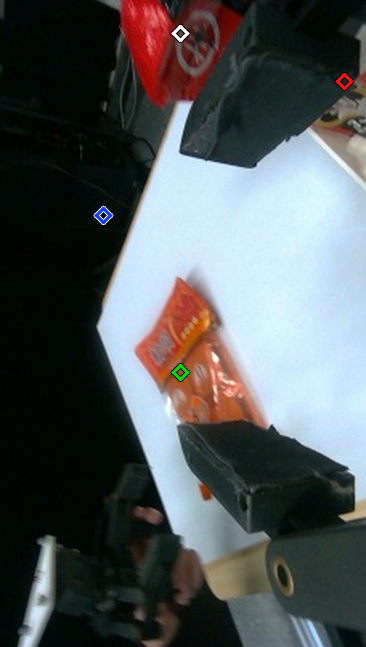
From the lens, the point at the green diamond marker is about 0.488 m away.
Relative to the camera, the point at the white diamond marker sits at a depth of 0.165 m.
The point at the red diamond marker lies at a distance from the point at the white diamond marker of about 0.134 m.
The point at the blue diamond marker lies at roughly 1.601 m from the camera.
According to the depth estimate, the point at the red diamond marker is 0.070 m from the camera.
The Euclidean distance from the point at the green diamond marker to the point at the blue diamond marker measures 1.297 m.
